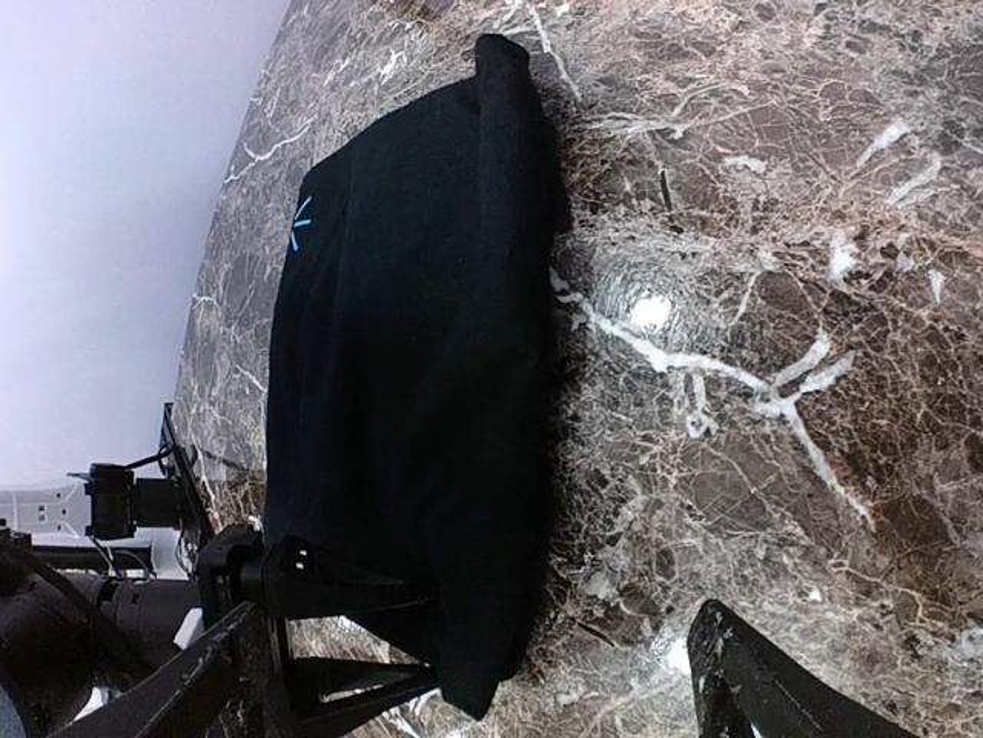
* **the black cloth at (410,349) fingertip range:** 16.6 cm
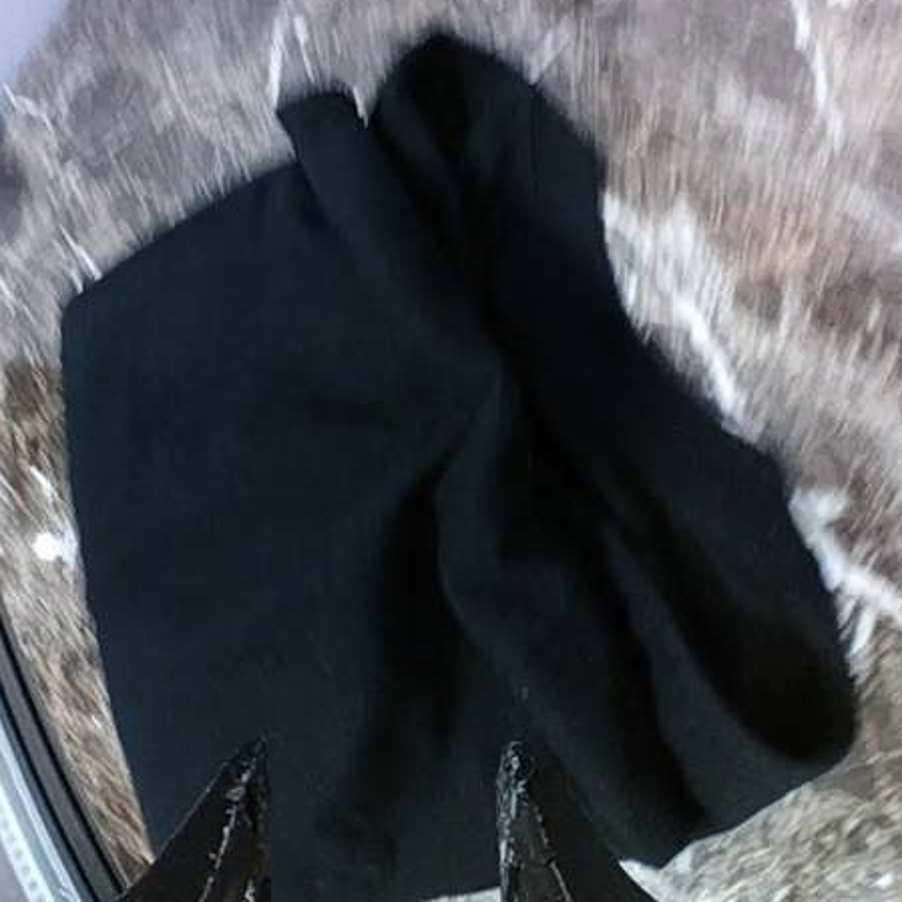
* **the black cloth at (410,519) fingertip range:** 8.4 cm
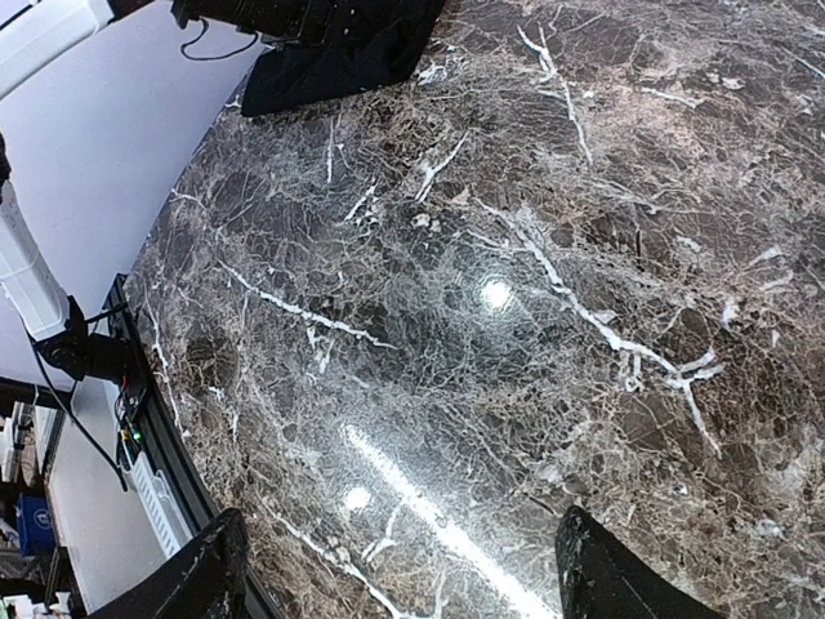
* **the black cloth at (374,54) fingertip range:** 43.1 cm
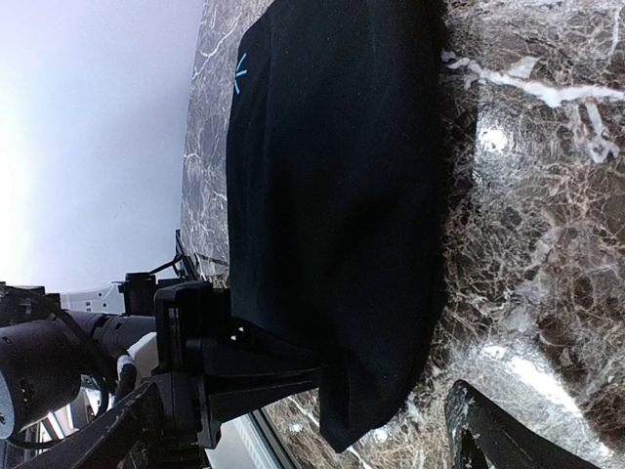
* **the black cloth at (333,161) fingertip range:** 11.9 cm
